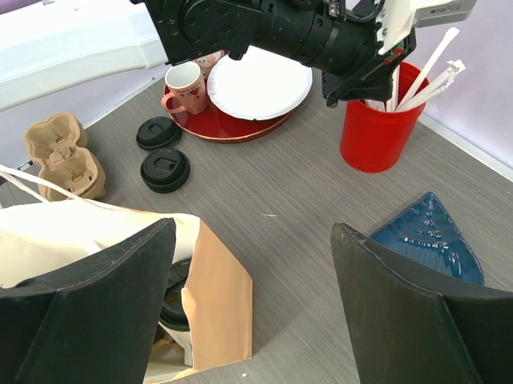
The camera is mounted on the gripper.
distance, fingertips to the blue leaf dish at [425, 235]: 15.9 inches
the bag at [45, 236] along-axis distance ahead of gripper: 3.0 inches
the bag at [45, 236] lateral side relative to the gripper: left
